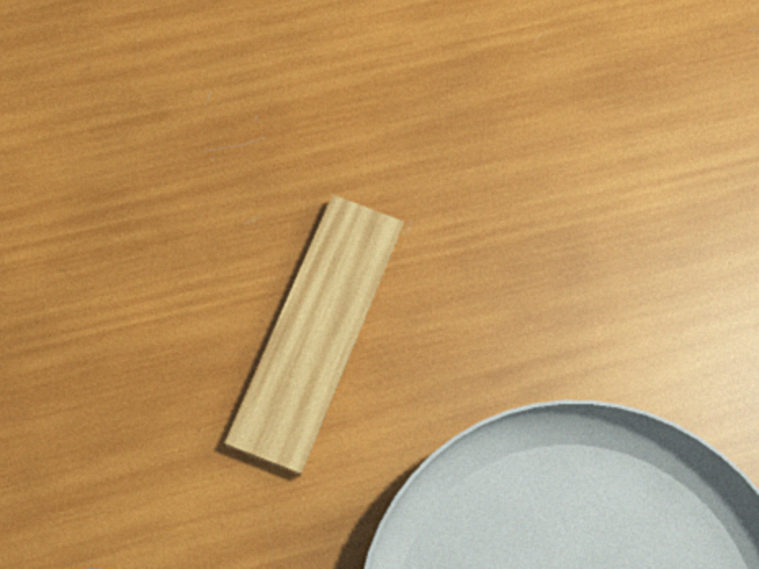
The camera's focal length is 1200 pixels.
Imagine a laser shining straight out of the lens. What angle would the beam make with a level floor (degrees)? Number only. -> 70
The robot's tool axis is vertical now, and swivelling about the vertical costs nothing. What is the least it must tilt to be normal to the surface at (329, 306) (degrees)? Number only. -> 0
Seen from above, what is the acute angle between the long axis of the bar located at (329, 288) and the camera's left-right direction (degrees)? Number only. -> 69
